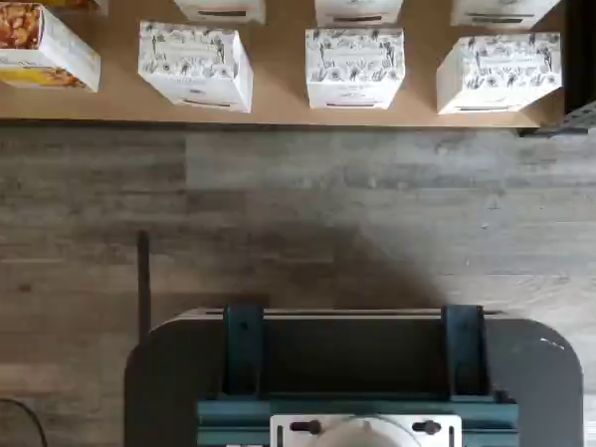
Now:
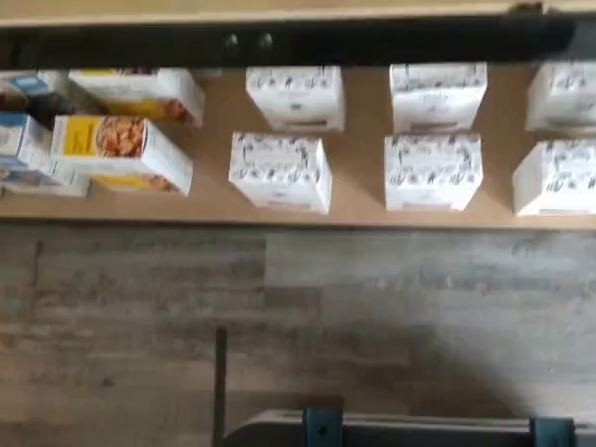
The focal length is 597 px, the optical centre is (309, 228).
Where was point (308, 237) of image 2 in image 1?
[231, 137]
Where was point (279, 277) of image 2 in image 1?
[201, 179]
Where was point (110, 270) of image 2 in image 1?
[18, 173]
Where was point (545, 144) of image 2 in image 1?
[467, 40]
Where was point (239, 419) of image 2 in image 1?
[163, 319]
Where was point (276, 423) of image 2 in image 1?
[197, 324]
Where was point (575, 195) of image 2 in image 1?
[494, 92]
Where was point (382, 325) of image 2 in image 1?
[306, 225]
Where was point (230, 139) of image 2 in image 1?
[137, 29]
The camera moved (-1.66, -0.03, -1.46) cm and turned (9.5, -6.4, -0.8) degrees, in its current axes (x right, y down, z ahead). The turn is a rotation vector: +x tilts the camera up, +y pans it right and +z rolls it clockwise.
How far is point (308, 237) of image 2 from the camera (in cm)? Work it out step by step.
Same point in image 1: (231, 137)
Lens distortion: small
With the camera's turn undone = (231, 137) rotated by (-9.5, 6.4, 0.8) degrees = (299, 237)
Disparity in x = 299 - 308 = -9 px, too small to triangulate
Estimated depth ≈ 104.5 cm
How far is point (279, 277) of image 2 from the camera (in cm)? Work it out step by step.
Same point in image 1: (201, 179)
Lens distortion: small
With the camera's turn undone = (201, 179) rotated by (-9.5, 6.4, 0.8) degrees = (269, 277)
Disparity in x = 269 - 279 = -10 px
Pixels from centre = 269 - 309 = -40 px
Depth = (focal length · move right - pixels from centre · move ahead) / disparity = (597 · (-1.66) - (-40) · (-1.46)) / (-10) = (-991.02 - 58.4) / (-10) = -1049.42 / (-10) = 104.9 cm
